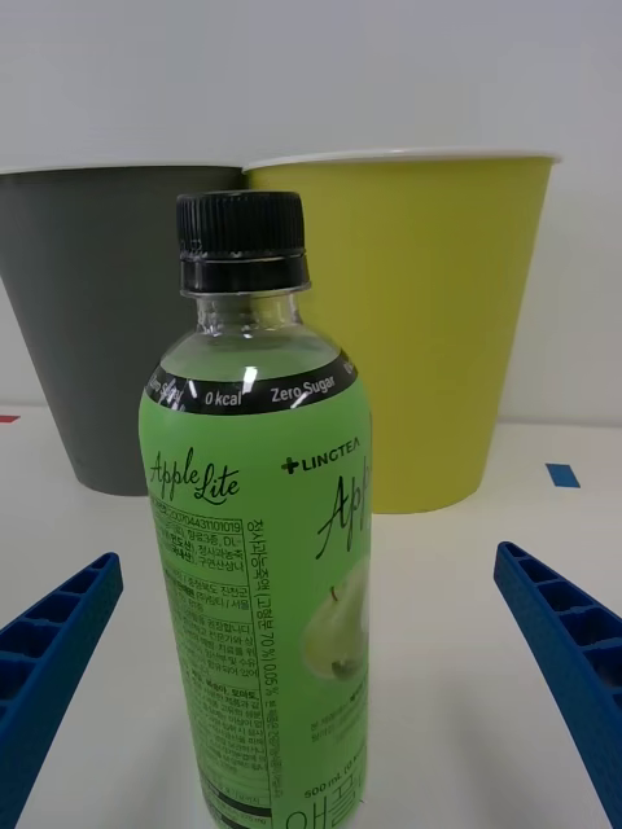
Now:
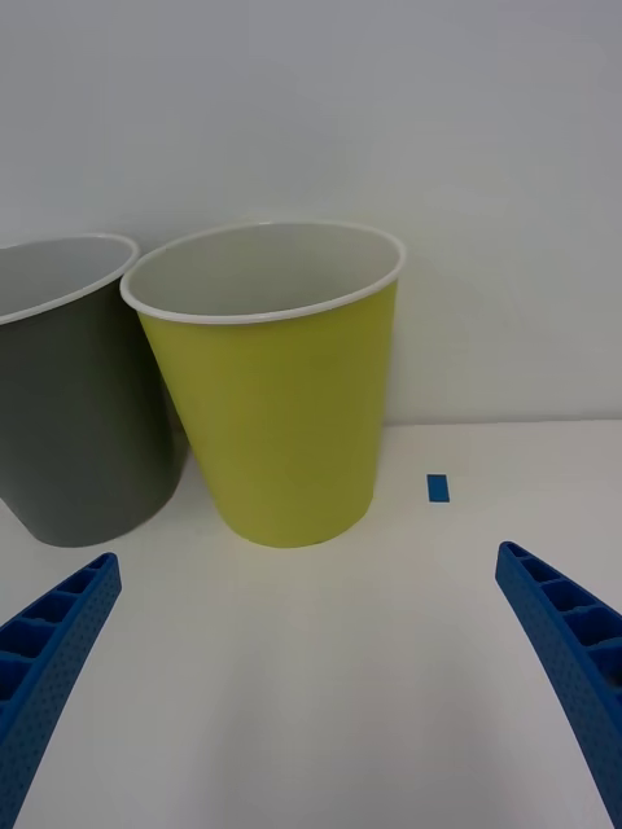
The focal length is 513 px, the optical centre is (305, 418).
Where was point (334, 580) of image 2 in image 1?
[448, 548]
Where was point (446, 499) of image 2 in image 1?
[574, 485]
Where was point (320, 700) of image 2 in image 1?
[449, 670]
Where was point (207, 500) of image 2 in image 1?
hidden
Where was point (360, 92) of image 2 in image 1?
[495, 31]
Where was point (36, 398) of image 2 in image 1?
[127, 276]
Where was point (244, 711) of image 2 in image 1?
hidden
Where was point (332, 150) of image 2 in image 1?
[458, 93]
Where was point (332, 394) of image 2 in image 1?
[471, 284]
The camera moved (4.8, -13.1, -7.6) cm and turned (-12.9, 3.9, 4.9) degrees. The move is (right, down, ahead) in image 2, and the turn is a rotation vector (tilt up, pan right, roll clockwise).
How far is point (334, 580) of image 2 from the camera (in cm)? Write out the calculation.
Match in image 1: (448, 548)
Lens distortion: small
Corrected for the turn = (448, 548) rotated by (12.9, -3.9, -4.9) degrees = (413, 418)
Disparity in y = 418 − 580 = -162 px
Pixels from centre = 418 − 418 = 0 px
Depth = (focal length × move down − pixels from centre × move ahead) ÷ disparity = (513 × (-13.1) − 0 × (-7.6)) ÷ (-162) = (-6720.3 − 0) ÷ (-162) = -6720.3 ÷ (-162) = 41.5 cm
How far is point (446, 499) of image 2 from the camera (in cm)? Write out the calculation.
Match in image 1: (574, 485)
Lens distortion: small
Corrected for the turn = (574, 485) rotated by (12.9, -3.9, -4.9) degrees = (531, 348)
Disparity in y = 348 − 499 = -151 px
Pixels from centre = 348 − 418 = -70 px
Depth = (focal length × move down − pixels from centre × move ahead) ÷ disparity = (513 × (-13.1) − (-70) × (-7.6)) ÷ (-151) = (-6720.3 − 532) ÷ (-151) = -7252.3 ÷ (-151) = 48.0 cm
